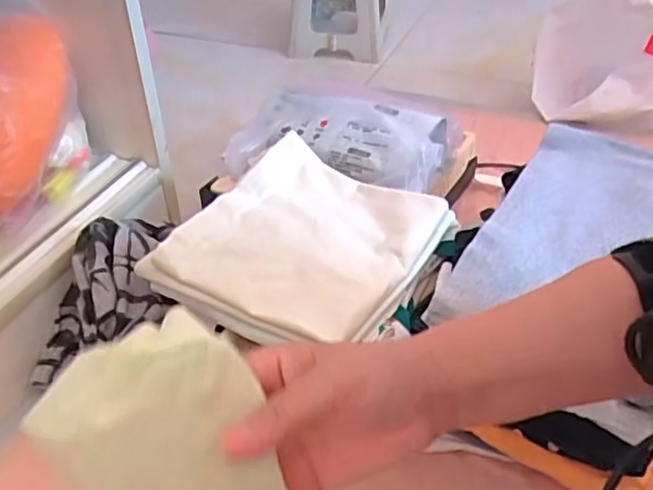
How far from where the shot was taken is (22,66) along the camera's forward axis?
1.834ft

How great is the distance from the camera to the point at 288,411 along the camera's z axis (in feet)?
0.896

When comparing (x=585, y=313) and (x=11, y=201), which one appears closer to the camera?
(x=585, y=313)

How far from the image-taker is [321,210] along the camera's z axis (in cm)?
57.5

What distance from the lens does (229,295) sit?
492 mm

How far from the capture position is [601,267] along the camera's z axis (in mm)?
349

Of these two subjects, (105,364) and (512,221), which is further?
(512,221)

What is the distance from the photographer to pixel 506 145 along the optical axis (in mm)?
966

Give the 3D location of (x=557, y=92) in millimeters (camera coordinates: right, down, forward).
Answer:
(392, -258, 1063)

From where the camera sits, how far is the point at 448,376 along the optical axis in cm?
31.2

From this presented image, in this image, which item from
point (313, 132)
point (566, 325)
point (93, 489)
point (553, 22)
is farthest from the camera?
point (553, 22)

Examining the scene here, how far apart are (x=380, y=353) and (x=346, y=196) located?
305 mm

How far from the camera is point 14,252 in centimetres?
56.6

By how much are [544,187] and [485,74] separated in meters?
0.661

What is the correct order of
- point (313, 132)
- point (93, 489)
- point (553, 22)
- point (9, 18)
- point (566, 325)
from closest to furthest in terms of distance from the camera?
point (93, 489) < point (566, 325) < point (9, 18) < point (313, 132) < point (553, 22)

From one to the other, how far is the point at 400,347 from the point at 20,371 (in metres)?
0.421

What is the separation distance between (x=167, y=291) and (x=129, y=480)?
0.272 meters

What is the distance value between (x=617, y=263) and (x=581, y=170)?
305 millimetres

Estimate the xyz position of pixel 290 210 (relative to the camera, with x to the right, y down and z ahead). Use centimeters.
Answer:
(-3.3, -3.1, 56.9)

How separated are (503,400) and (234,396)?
138 mm

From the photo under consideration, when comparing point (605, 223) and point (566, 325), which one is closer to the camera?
point (566, 325)

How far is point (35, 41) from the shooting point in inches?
23.27

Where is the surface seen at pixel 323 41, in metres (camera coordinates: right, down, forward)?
(-0.005, -0.395, 1.219)
